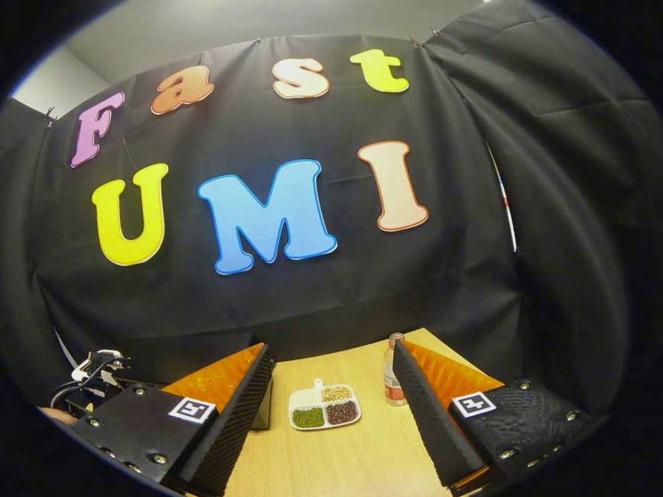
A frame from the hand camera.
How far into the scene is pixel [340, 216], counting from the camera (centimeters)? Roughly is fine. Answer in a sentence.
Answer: Pixel [340, 216] appears at a camera distance of 63 centimeters.
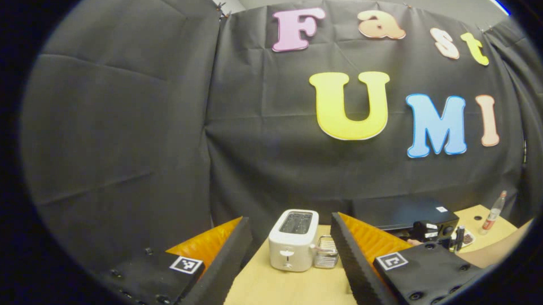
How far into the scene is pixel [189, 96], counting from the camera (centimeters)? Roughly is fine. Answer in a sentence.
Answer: Pixel [189, 96] appears at a camera distance of 70 centimeters.
